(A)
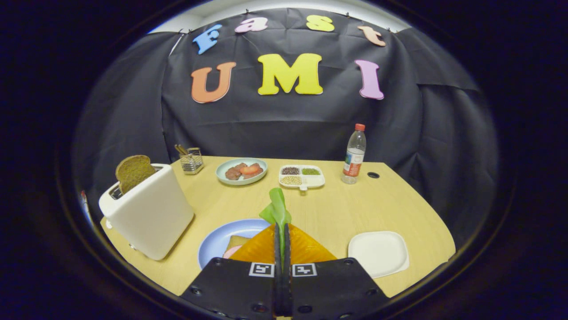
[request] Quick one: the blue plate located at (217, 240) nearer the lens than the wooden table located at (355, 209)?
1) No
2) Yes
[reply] 2)
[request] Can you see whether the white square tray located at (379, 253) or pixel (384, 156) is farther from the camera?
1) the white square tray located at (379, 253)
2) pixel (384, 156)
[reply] 2)
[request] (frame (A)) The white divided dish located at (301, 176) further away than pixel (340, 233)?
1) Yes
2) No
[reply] 1)
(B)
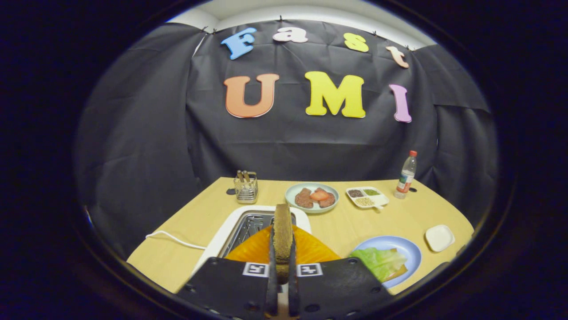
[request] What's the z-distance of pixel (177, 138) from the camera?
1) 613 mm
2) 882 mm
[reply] 1)
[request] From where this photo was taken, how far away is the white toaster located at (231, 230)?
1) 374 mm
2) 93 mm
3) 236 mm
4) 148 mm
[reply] 4)
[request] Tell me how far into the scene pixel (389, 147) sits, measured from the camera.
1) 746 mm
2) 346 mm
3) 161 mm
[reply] 1)
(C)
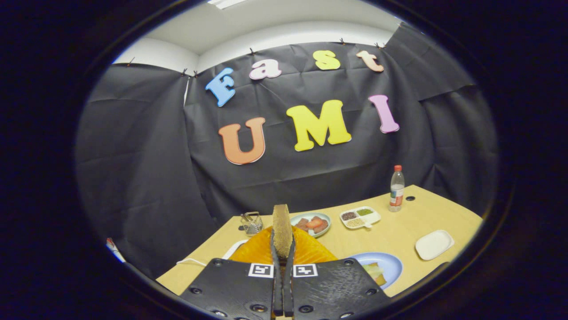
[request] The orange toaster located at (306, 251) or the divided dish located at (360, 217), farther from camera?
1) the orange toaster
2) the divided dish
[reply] 2)
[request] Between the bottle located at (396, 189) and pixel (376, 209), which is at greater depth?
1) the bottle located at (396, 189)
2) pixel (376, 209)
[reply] 2)
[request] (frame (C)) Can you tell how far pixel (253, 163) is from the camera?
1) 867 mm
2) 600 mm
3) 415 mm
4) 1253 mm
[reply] 1)
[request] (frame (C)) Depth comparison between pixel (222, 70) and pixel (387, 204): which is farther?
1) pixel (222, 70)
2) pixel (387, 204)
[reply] 1)
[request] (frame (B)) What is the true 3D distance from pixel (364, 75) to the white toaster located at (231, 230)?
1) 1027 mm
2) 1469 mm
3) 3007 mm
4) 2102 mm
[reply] 1)
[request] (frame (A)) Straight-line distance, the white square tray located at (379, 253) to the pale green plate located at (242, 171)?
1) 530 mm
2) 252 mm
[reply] 1)
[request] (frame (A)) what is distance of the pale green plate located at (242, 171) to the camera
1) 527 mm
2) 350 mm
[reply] 1)
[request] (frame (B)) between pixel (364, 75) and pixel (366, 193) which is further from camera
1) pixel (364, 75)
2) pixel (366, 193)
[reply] 1)
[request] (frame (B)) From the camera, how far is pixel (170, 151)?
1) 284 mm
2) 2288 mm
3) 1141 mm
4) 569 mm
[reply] 4)
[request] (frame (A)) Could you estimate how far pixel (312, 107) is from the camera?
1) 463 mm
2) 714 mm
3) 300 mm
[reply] 2)
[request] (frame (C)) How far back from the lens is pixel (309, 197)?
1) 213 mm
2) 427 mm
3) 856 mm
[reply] 3)
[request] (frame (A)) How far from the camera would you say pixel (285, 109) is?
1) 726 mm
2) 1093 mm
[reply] 1)
